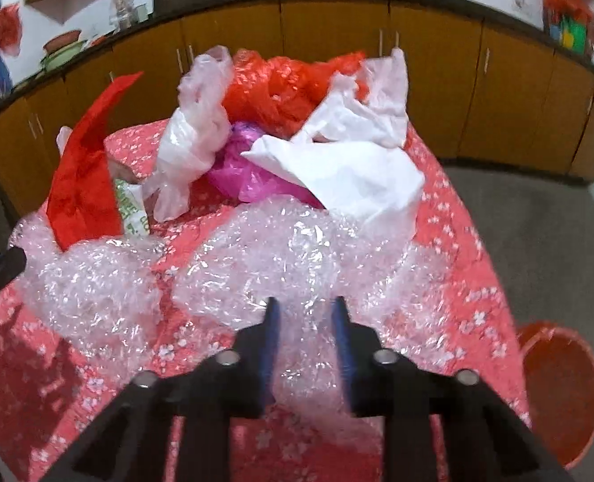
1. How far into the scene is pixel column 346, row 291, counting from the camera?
About 124 mm.
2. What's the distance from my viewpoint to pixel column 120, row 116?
Estimated at 1012 mm.
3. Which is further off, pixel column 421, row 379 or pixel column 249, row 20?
Pixel column 249, row 20 is the more distant one.
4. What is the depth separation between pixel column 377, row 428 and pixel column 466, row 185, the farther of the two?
My estimate is 912 mm.
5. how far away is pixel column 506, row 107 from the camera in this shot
That's 813 mm.
